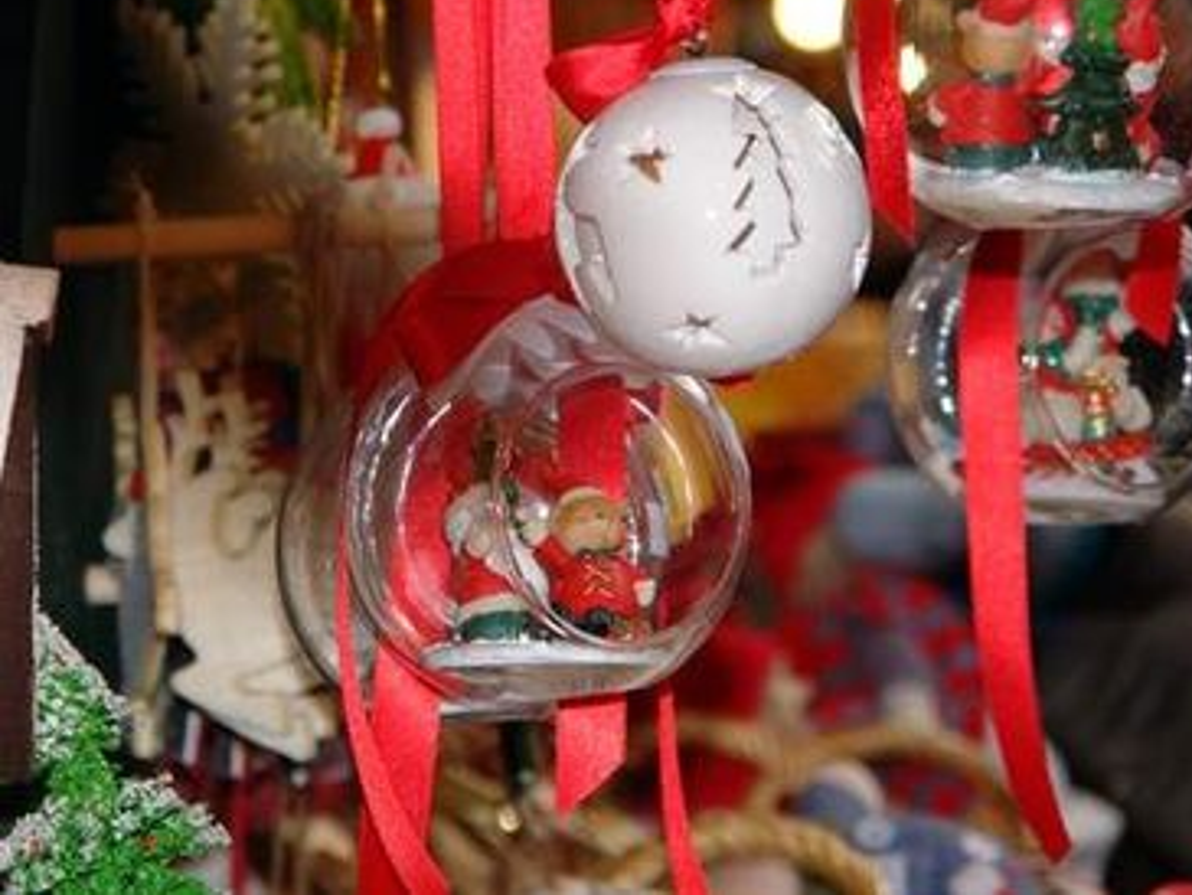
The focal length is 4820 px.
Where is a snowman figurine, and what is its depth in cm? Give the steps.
Location: (1092, 367)
Endpoints: (1082, 266), (1108, 462)
Apparent size = sqrt((1108 - 1082)^2 + (462 - 266)^2) = 198 px
Physical size: about 4.5 cm
Distance = focal length * physical size / apparent size = 4820 * 4.5 / 198 = 109.5 cm
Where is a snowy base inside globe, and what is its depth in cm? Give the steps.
Location: (1043, 194)
Endpoints: (916, 194), (1180, 197)
Apparent size = sqrt((1180 - 916)^2 + (197 - 194)^2) = 264 px
Physical size: about 5.4 cm
Distance = focal length * physical size / apparent size = 4820 * 5.4 / 264 = 98.6 cm
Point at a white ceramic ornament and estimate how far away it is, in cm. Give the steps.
Location: (713, 217)
Endpoints: (654, 364), (772, 73)
Apparent size = sqrt((772 - 654)^2 + (364 - 73)^2) = 314 px
Physical size: about 5.8 cm
Distance = focal length * physical size / apparent size = 4820 * 5.8 / 314 = 89.0 cm
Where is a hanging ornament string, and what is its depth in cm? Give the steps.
Location: (1004, 527)
Endpoints: (984, 240), (1049, 854)
Apparent size = sqrt((1049 - 984)^2 + (854 - 240)^2) = 617 px
Physical size: about 13.8 cm
Distance = focal length * physical size / apparent size = 4820 * 13.8 / 617 = 107.8 cm
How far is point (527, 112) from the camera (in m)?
0.97
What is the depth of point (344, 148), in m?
1.23
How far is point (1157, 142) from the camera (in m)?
0.99
